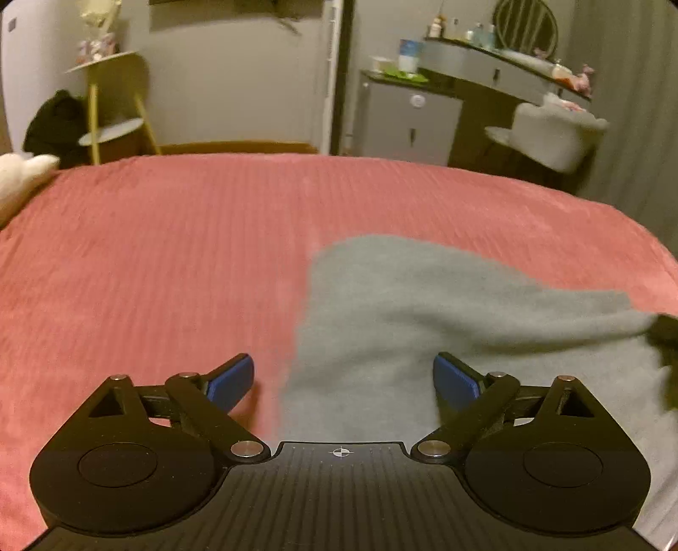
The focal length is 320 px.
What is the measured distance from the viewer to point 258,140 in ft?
4.97

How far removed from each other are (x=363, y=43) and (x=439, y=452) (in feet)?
5.19

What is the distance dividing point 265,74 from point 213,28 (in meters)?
0.38

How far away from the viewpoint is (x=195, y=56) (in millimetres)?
1153

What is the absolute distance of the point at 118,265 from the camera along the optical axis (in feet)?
0.72

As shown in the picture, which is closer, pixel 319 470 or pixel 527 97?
pixel 319 470

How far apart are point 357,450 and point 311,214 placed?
0.24 meters

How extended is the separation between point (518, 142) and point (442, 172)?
1.01 meters

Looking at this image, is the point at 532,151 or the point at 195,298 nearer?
the point at 195,298

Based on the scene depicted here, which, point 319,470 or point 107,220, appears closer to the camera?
point 319,470

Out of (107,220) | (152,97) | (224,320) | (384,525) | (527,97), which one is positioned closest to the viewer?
(384,525)

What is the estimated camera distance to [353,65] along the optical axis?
45.40 inches

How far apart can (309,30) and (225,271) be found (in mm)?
1496

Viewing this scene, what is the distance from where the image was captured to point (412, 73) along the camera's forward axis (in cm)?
116.2

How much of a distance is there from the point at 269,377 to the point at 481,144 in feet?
4.69

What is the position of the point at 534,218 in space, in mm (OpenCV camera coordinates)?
(240, -77, 332)

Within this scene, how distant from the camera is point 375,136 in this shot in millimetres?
1164

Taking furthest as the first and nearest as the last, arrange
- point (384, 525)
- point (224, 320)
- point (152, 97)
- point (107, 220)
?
point (152, 97), point (107, 220), point (224, 320), point (384, 525)

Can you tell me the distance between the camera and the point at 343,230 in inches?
10.48

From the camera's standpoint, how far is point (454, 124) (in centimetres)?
113.5

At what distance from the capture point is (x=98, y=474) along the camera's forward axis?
0.04 metres

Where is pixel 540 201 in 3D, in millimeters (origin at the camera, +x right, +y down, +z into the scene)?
(290, -115, 379)

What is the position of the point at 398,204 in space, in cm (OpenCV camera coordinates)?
(6.0, -7.6, 30.5)
